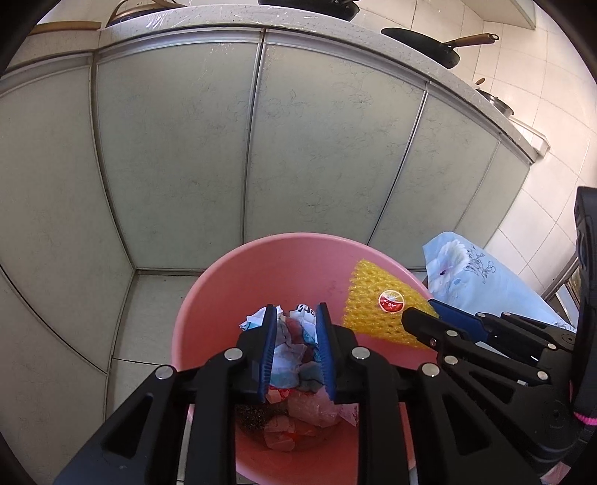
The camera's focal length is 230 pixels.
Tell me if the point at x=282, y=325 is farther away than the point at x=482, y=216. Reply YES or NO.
NO.

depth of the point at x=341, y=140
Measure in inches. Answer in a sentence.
The point at x=341, y=140 has a depth from the camera of 18.7 inches.

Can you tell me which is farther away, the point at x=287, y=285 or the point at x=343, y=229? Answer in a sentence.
Of the point at x=287, y=285 and the point at x=343, y=229, the one with the larger depth is the point at x=343, y=229.

